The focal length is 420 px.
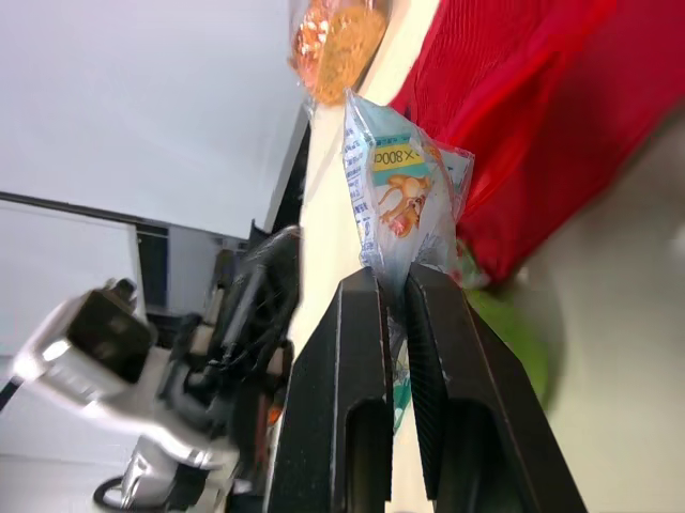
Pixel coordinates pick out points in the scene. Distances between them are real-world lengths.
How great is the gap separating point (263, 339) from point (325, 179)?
0.36 meters

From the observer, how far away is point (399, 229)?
0.09 meters

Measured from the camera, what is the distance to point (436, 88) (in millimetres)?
231

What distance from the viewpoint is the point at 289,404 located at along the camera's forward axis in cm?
6.1

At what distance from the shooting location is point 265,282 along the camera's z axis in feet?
0.57

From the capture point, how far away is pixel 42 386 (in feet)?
0.58

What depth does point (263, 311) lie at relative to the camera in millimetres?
182

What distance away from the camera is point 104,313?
0.20 m

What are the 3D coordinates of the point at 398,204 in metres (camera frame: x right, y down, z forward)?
(0.012, -0.012, 0.093)

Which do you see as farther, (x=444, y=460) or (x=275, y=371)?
(x=275, y=371)

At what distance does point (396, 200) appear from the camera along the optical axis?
0.305 ft

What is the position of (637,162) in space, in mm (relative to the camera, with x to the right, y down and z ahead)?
(78, -25, 110)

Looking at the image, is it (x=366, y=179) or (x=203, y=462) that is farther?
(x=203, y=462)

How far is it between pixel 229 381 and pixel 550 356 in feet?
0.46

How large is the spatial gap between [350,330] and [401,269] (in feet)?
0.10

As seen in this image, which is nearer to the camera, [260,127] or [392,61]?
[392,61]

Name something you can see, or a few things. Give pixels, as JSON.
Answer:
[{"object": "clear packet", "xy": [405, 182]}]

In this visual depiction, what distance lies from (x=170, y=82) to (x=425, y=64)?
74.9cm
